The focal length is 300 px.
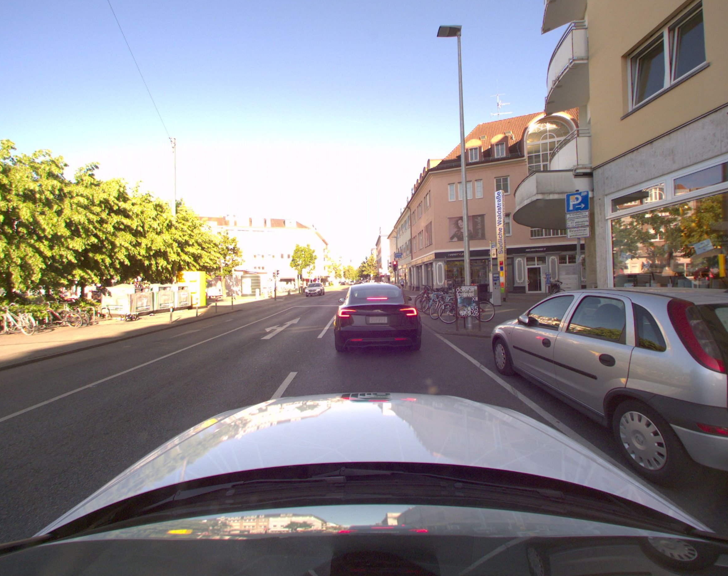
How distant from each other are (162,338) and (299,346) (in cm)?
535

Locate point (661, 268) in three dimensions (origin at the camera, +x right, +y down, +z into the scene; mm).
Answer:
(6992, -472, 7136)

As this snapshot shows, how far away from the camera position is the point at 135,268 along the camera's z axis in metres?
16.2

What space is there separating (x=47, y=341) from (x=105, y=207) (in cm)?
754

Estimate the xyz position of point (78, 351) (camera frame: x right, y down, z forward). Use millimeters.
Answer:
(-7711, 1672, 8117)

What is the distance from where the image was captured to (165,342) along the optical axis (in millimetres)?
8741

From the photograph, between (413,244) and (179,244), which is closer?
(179,244)

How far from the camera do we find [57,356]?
7.59m

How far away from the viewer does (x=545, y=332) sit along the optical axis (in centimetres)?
361

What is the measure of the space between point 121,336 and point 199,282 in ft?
32.8

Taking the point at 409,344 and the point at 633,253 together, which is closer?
the point at 409,344

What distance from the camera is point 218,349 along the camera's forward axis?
7.05 meters

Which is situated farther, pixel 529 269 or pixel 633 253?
pixel 529 269

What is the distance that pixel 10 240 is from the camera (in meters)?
10.4

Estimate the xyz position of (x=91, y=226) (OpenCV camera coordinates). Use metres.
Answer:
(-11.81, -2.62, 12.85)

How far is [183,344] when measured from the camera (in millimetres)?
8179

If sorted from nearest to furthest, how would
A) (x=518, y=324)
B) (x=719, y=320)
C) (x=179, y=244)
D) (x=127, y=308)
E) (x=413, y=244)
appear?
(x=719, y=320) < (x=518, y=324) < (x=127, y=308) < (x=179, y=244) < (x=413, y=244)

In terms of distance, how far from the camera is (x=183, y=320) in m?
13.9

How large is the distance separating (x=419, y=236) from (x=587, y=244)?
80.7 feet

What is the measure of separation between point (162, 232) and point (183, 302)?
4263 millimetres

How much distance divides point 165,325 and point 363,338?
10361mm

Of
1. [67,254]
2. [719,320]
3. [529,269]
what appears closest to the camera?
[719,320]

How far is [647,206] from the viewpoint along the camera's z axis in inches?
274
